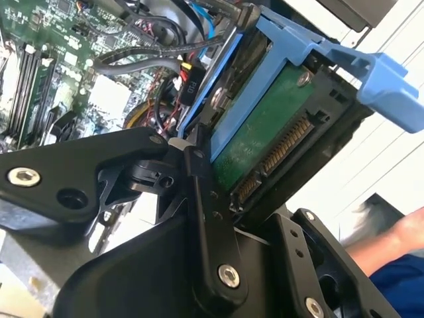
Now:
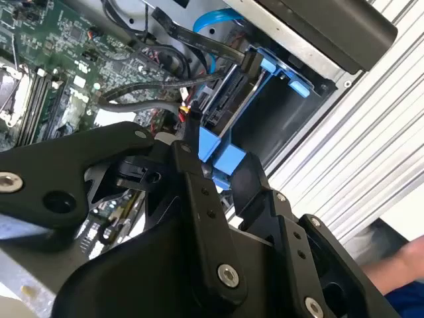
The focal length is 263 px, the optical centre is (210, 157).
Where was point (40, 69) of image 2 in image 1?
[28, 46]
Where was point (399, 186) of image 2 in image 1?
[397, 159]
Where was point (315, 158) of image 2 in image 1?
hidden
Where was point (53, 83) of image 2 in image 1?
[43, 61]
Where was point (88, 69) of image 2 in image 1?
[79, 45]
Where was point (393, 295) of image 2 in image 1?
[387, 268]
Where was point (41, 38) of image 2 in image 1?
[27, 11]
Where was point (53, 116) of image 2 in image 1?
[45, 97]
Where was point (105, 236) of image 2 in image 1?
[105, 219]
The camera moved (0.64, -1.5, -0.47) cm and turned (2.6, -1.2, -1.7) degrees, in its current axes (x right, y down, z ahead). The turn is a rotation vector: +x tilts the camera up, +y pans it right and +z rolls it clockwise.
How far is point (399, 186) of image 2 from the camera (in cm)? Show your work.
Match in image 1: (397, 159)
Lens distortion: small
Without the rotation = (397, 159) rotated by (-2.6, 1.2, 1.7) degrees = (405, 177)
Disparity in y = 177 - 186 = -9 px, too small to triangulate
Depth by eye: about 41.4 cm
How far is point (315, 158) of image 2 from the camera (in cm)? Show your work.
Match in image 1: hidden, so can't triangulate
Depth by eye: about 40.2 cm
